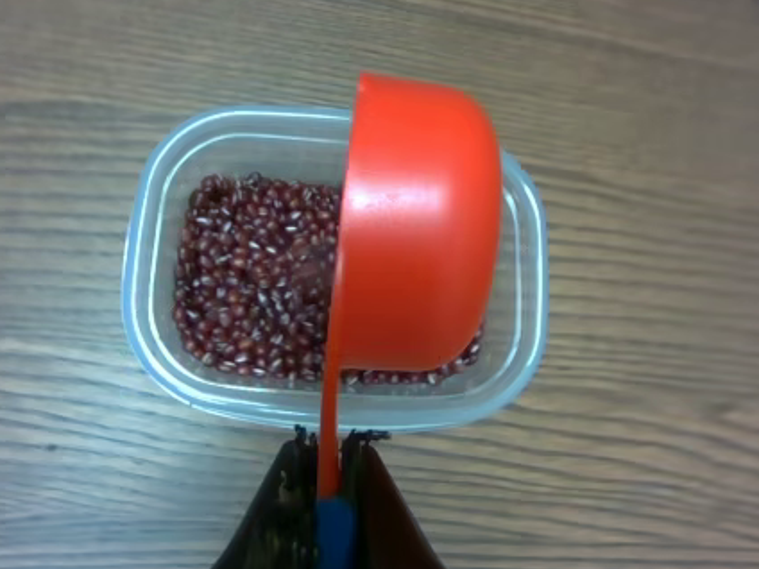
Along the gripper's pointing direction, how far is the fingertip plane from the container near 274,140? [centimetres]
15.7 centimetres
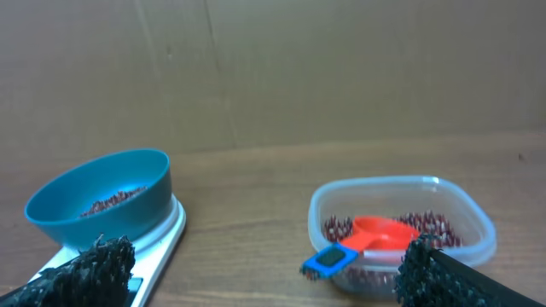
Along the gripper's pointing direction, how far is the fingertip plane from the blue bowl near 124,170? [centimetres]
30.4 centimetres
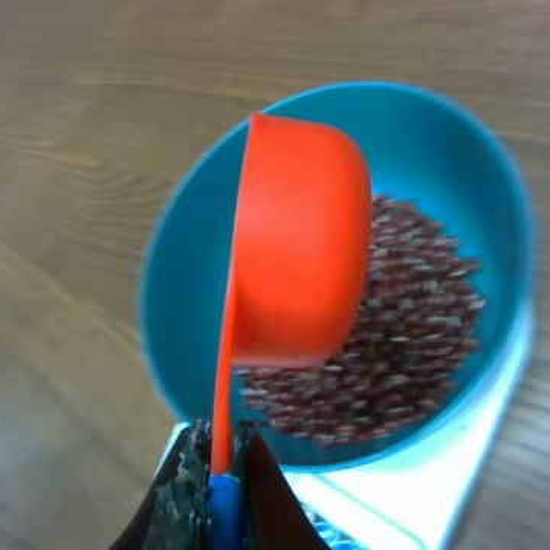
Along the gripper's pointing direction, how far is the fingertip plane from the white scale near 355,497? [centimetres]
9.7 centimetres
